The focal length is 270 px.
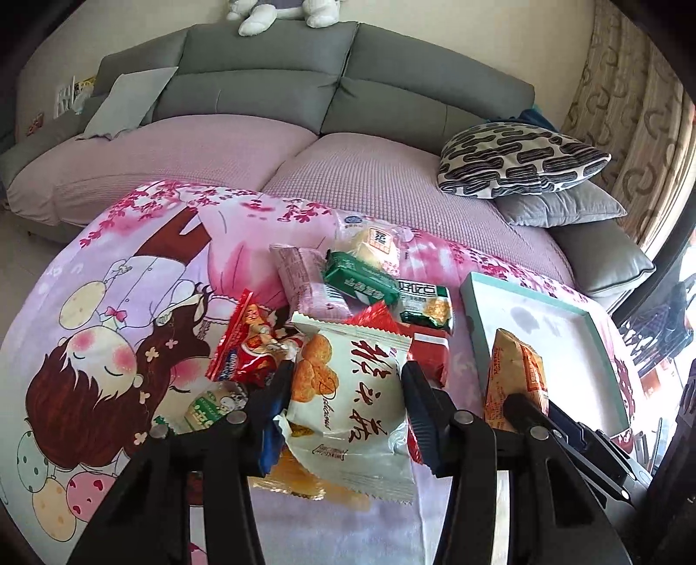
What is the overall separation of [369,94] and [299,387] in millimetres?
972

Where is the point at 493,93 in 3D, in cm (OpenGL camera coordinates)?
(55.5, 77.9, -66.6)

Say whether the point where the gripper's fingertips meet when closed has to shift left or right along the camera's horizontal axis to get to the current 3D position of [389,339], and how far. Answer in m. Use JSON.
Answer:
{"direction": "right", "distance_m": 0.022}

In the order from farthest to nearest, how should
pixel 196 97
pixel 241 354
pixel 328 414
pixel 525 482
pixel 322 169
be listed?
pixel 196 97
pixel 322 169
pixel 241 354
pixel 328 414
pixel 525 482

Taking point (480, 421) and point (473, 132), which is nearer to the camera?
point (480, 421)

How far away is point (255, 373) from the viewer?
17.6 centimetres

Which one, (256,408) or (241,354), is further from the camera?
(241,354)

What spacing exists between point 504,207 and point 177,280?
2.036 feet

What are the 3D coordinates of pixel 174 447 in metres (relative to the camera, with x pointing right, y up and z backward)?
(-0.055, -0.047, -0.062)

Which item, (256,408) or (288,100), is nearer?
(256,408)

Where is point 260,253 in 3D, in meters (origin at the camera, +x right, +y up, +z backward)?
(-0.096, 0.052, -0.285)

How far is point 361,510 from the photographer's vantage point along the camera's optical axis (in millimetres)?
146

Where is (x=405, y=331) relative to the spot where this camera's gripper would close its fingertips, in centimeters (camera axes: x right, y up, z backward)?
(5.3, 0.6, -10.4)

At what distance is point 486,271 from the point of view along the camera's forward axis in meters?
0.365

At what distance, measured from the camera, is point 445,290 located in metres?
0.275

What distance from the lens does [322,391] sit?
0.110 metres

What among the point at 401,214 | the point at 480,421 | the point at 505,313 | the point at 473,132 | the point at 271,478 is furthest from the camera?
the point at 473,132

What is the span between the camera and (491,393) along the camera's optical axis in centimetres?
16.0

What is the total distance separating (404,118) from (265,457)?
3.173ft

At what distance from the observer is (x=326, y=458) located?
10.1 cm

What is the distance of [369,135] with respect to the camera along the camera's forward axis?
0.775 meters

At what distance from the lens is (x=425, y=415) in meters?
0.084

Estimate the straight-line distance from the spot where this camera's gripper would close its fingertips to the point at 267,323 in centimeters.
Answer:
8.8

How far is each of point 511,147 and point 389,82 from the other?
577 millimetres

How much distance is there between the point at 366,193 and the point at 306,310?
0.305m

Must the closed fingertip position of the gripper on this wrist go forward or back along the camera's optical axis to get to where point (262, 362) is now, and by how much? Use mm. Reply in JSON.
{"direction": "forward", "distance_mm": 46}

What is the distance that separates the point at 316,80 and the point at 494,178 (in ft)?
2.362
